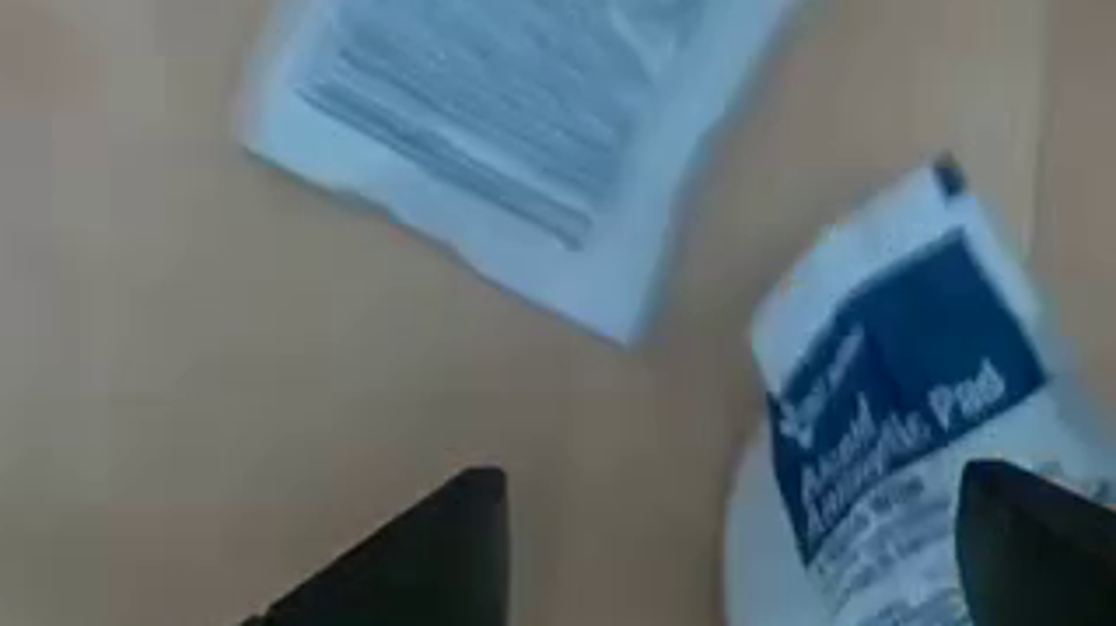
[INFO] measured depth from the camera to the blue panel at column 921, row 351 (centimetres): 11.6
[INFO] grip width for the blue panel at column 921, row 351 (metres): 0.016
